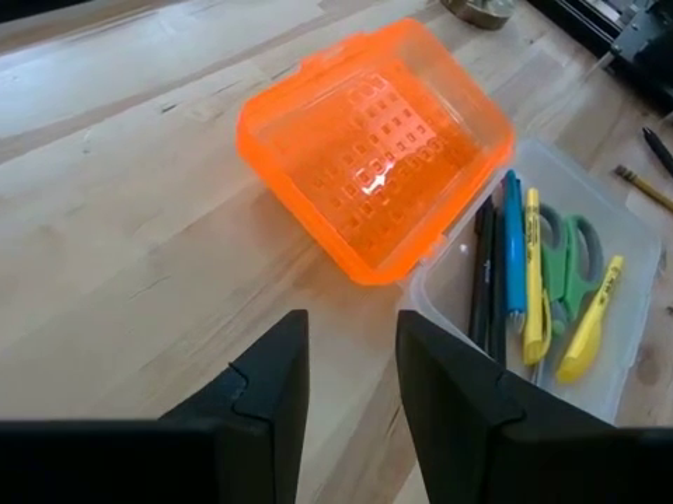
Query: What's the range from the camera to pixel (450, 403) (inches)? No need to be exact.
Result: 3 inches
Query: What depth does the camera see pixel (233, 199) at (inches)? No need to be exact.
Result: 11 inches
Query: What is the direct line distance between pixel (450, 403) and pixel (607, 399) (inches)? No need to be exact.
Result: 11 inches
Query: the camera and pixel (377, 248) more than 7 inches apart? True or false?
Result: true
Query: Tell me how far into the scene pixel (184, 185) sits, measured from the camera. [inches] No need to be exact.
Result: 11 inches
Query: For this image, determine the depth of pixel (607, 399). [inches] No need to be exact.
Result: 12 inches
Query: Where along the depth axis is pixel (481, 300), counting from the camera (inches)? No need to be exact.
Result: 12 inches
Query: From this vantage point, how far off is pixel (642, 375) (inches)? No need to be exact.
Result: 13 inches
